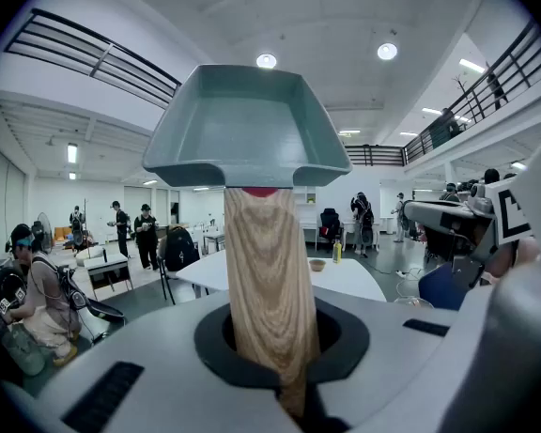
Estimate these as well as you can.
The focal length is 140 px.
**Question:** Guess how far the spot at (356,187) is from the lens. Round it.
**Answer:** Roughly 390 cm.

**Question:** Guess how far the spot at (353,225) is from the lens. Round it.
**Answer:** Roughly 350 cm.

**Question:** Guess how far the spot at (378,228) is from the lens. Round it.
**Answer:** Roughly 343 cm.

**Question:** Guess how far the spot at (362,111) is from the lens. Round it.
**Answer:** Roughly 549 cm.

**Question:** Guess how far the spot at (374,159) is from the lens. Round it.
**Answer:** Roughly 512 cm.

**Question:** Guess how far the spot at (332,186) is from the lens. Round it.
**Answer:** Roughly 407 cm.

